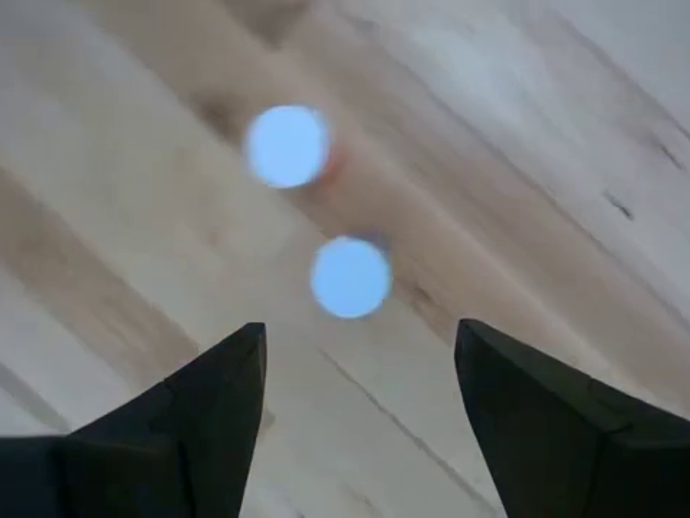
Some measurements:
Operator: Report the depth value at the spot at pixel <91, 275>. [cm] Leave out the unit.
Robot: 23.2
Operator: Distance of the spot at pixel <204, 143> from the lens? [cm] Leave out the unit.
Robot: 21.2
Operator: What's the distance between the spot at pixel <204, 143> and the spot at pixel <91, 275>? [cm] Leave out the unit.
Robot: 9.2
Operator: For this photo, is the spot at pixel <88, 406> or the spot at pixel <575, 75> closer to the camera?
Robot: spot at pixel <575, 75>
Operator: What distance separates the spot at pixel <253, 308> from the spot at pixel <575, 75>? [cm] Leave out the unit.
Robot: 16.9
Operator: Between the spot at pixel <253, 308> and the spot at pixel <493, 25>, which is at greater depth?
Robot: spot at pixel <253, 308>
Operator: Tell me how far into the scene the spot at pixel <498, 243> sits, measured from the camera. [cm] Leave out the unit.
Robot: 20.5
